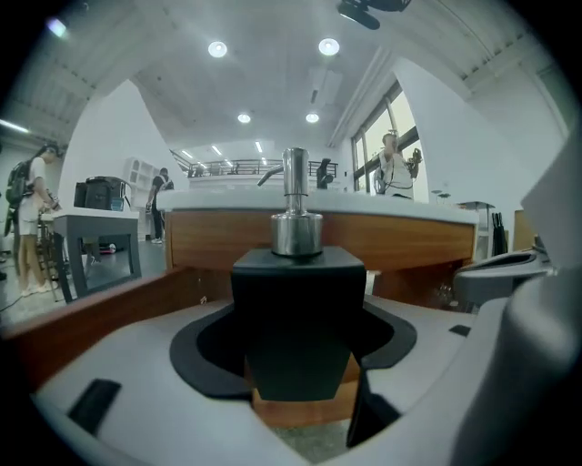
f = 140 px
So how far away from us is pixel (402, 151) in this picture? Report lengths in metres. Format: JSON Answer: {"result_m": 2.65}
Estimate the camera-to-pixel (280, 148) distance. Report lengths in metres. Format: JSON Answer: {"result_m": 6.29}
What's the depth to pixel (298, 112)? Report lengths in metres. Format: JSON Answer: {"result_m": 4.69}
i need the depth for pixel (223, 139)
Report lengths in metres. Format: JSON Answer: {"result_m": 5.72}
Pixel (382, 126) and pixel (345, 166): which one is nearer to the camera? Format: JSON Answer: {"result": "pixel (382, 126)"}
